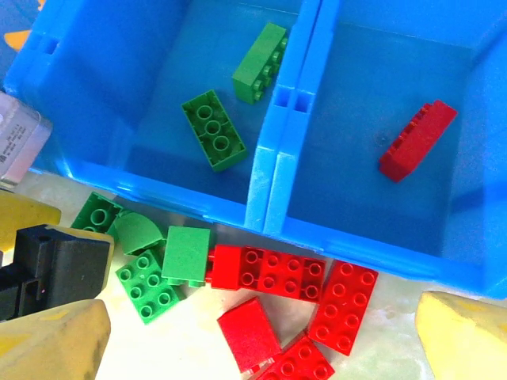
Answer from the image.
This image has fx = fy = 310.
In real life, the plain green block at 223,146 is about 7 centimeters long.
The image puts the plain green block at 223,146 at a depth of 26 centimeters.
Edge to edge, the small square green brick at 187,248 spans 3 centimeters.
